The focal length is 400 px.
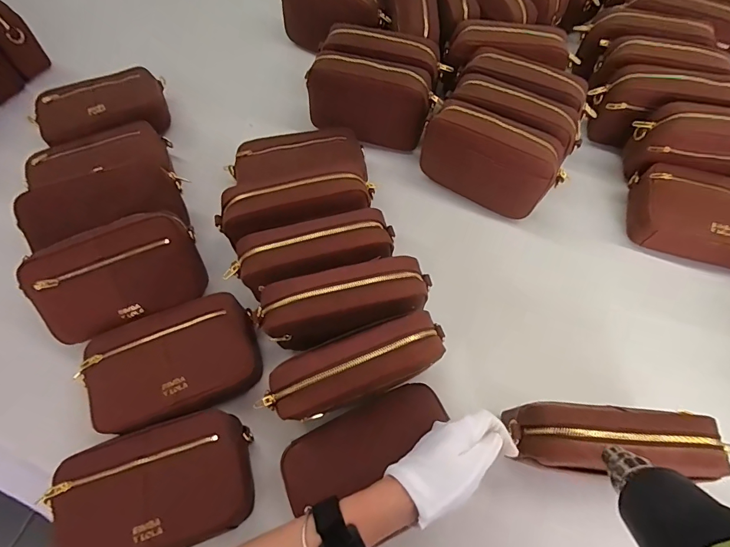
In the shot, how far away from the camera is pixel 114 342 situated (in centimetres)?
47.6

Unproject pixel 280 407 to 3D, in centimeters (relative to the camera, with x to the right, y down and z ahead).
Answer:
(-8.7, 13.9, 41.1)

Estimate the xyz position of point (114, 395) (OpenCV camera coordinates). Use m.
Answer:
(-0.285, 0.139, 0.452)

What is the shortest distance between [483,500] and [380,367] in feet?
0.71

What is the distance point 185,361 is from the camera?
0.47 metres

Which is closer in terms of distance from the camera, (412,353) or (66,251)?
(412,353)

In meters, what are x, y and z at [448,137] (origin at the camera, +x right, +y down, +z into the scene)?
(0.121, -0.197, 0.576)

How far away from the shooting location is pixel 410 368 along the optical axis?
1.424 feet

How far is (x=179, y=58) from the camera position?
1.15 metres

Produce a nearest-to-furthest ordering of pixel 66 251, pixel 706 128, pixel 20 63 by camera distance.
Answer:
pixel 66 251, pixel 706 128, pixel 20 63

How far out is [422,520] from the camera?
32.0 cm

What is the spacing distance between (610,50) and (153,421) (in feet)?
2.78

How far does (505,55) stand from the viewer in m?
0.60

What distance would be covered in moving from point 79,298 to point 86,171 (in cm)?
18.6

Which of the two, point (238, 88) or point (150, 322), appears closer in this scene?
point (150, 322)

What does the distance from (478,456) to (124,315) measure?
0.44 metres

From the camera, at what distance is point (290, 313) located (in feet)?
1.44

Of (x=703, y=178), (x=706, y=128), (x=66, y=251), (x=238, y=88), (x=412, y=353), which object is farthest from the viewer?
(x=238, y=88)

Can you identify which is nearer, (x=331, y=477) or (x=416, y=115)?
(x=331, y=477)

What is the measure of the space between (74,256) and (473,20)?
2.189 ft

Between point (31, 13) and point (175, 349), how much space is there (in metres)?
0.72

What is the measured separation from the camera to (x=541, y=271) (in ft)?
1.99

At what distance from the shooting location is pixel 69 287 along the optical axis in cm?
47.6
